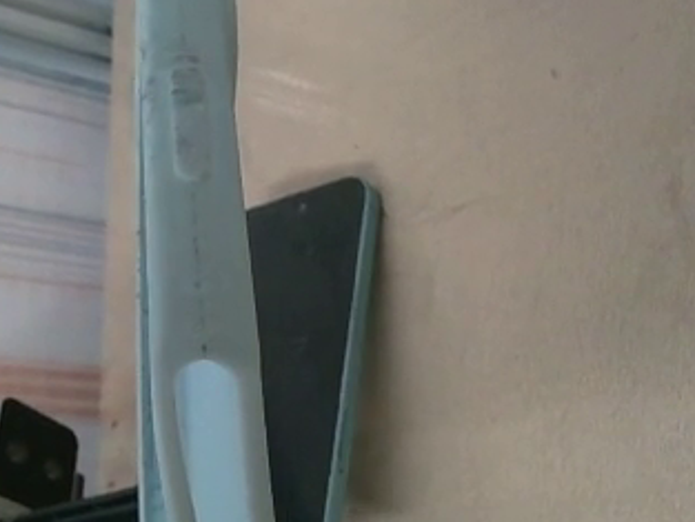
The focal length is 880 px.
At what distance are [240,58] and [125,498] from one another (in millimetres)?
216

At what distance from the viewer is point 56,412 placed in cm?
53.2

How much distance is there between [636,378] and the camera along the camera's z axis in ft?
0.688

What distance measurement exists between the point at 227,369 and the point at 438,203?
204mm

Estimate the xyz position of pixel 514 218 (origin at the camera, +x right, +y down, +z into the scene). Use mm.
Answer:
(45, -11, 250)

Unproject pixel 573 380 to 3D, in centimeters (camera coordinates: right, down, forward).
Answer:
(5.6, 3.0, 22.4)

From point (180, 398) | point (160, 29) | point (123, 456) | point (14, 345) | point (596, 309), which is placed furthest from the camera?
point (14, 345)

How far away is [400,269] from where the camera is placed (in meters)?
0.286

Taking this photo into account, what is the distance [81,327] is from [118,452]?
126 mm

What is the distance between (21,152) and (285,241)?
31.6cm

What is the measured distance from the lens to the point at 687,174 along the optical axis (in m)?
0.209

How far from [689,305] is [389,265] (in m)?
0.109

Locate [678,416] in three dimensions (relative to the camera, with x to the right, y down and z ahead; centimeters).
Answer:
(7.2, 3.5, 20.0)

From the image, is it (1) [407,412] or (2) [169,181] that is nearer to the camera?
(2) [169,181]

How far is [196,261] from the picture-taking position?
0.085 m

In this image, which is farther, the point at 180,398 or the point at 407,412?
the point at 407,412

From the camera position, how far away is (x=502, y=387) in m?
0.243

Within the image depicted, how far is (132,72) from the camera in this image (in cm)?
53.8

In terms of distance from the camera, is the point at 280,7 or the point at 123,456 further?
the point at 123,456

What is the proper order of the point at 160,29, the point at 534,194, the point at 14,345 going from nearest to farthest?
the point at 160,29
the point at 534,194
the point at 14,345

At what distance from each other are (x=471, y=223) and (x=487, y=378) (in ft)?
0.153

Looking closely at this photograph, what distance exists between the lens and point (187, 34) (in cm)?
10.4

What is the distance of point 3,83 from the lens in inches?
22.36
